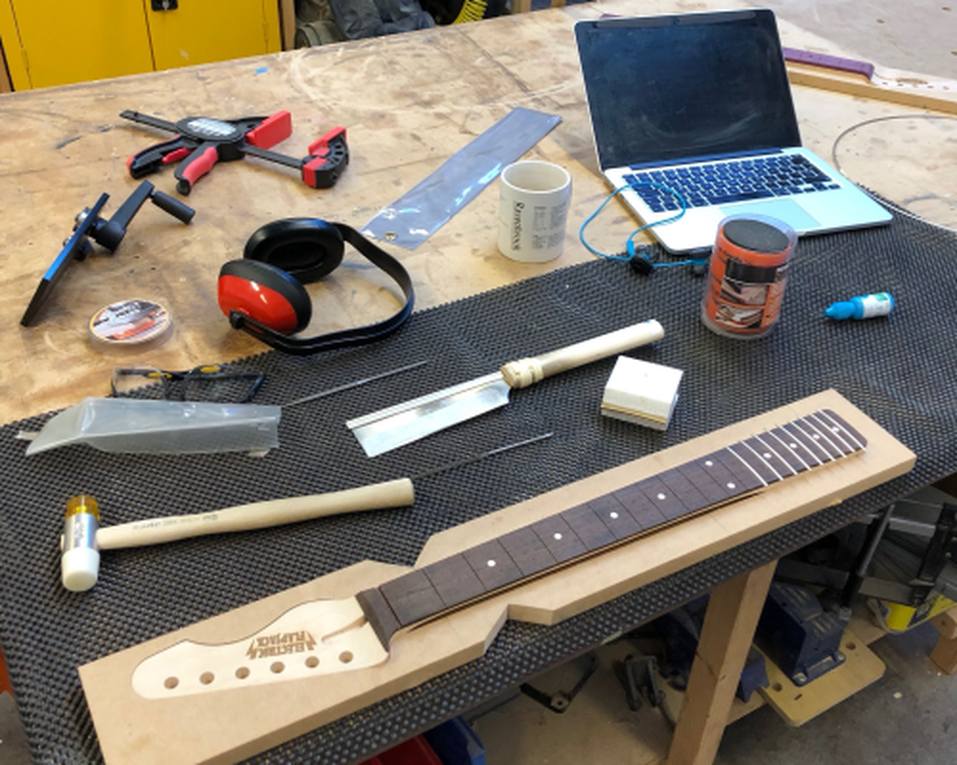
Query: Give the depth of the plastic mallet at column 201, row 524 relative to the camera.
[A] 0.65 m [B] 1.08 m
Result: B
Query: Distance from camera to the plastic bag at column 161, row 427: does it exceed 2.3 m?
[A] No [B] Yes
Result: A
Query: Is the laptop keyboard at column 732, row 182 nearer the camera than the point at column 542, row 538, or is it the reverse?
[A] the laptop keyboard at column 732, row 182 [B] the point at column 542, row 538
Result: B
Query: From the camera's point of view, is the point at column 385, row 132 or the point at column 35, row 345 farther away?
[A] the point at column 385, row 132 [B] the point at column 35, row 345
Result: A
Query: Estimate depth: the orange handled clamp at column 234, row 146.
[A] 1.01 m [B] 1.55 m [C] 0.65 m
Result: B
